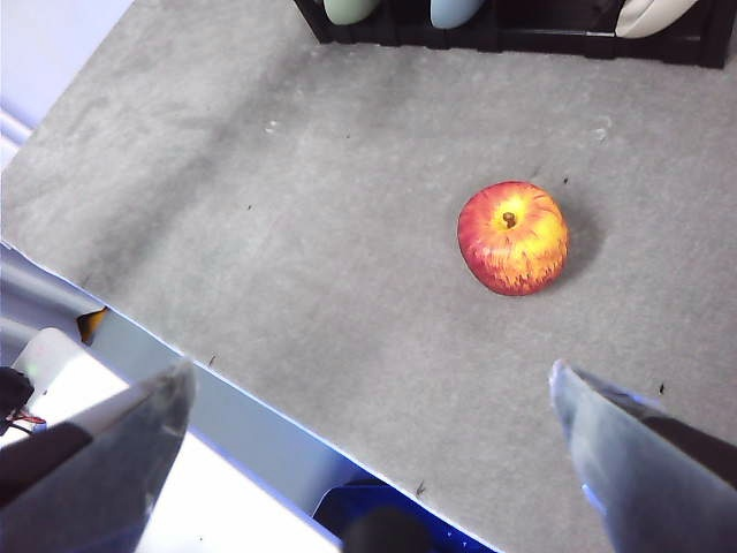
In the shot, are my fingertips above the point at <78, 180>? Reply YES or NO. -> NO
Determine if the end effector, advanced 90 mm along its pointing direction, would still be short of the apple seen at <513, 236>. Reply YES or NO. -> YES
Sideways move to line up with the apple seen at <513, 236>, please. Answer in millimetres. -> 85 mm right
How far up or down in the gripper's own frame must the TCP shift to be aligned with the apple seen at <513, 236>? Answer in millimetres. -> 22 mm down
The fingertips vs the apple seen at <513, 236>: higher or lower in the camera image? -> lower
